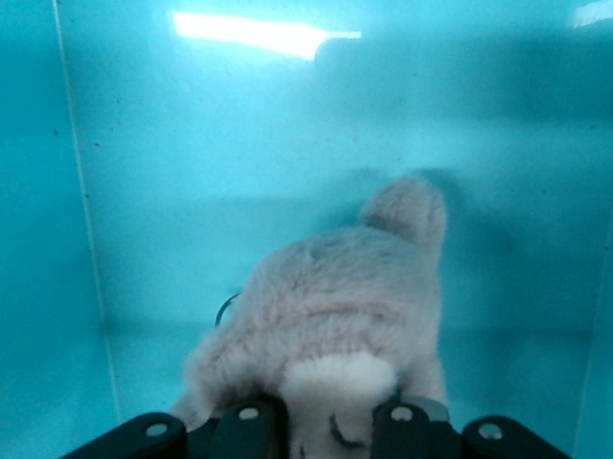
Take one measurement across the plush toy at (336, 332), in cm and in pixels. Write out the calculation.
True span ~ 5.6 cm
Edge pixels: (255, 268), (416, 395)
Span in pixels = sqrt((416 - 255)**2 + (395 - 268)**2) = 205 px
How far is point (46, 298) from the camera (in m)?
0.196
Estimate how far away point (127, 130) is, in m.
0.206
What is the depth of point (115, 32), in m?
0.195
